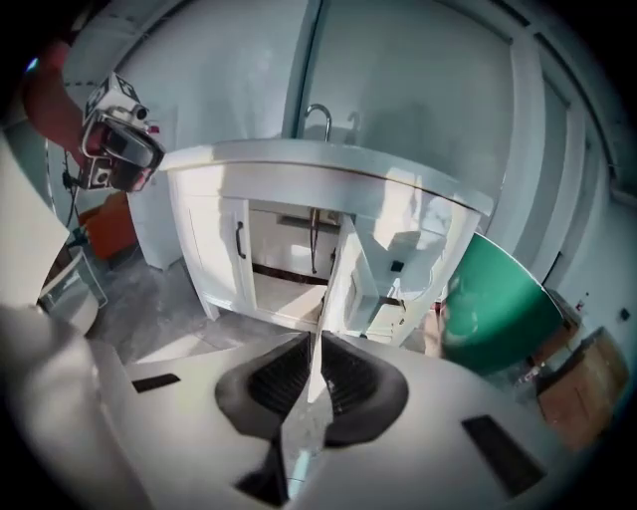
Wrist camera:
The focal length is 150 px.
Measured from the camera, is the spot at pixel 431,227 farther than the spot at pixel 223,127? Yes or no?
no

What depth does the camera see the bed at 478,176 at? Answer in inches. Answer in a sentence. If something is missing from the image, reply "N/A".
N/A

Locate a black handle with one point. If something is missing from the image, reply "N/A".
238,240

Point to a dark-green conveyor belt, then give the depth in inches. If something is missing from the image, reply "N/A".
N/A

